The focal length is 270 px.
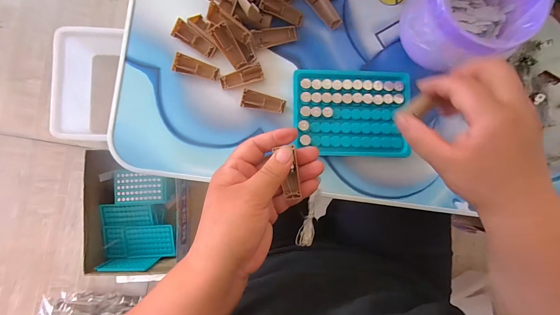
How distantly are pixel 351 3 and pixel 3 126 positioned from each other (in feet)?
3.19

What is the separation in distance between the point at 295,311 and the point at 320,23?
298 millimetres

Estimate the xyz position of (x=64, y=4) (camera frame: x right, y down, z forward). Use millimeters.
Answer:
(-632, -448, 804)

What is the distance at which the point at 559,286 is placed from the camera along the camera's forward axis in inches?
8.01

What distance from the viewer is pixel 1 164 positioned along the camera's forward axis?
76.9 centimetres

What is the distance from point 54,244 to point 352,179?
2.966 ft

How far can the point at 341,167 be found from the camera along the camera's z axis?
1.027ft

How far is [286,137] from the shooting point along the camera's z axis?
0.25 metres

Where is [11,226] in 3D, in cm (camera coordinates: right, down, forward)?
(-77.2, 19.9, 78.8)

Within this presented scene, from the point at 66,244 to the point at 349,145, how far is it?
2.924 ft

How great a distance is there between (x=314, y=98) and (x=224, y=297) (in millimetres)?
211

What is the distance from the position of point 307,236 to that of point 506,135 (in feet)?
0.58

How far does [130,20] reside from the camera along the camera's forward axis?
306 millimetres

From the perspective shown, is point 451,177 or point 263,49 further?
point 263,49

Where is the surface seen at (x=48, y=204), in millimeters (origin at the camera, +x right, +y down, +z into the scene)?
(-677, 137, 800)

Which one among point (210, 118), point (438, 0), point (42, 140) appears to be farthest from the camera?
point (42, 140)

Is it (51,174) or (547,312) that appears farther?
(51,174)

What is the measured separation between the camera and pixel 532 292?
21.3 cm

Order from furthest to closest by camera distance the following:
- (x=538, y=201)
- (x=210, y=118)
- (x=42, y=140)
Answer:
(x=42, y=140) → (x=210, y=118) → (x=538, y=201)

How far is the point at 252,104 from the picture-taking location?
304mm

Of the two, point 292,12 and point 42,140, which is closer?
point 292,12

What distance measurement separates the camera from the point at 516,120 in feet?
0.64

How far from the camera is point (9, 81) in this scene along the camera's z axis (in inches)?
30.85
